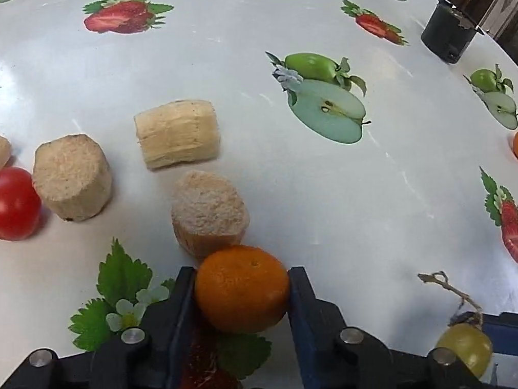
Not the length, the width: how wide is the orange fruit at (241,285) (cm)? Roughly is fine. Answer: 3 centimetres.
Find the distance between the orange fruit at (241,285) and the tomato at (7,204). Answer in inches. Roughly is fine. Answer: 4 inches.
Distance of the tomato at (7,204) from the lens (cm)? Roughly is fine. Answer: 10 centimetres.
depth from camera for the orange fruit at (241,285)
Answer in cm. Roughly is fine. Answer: 10 centimetres.
